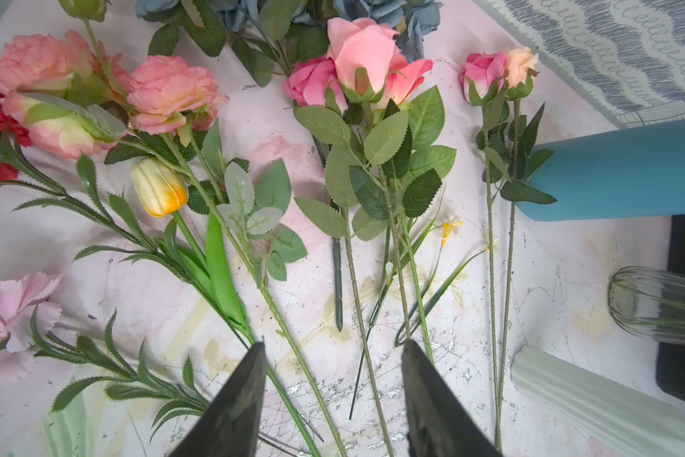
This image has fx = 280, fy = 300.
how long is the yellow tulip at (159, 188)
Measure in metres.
Around 0.04 metres long.
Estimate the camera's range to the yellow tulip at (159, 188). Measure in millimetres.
213 millimetres.
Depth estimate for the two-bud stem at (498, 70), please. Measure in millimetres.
Its depth is about 329 millimetres.
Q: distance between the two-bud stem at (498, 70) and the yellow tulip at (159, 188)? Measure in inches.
Straight line: 14 inches.
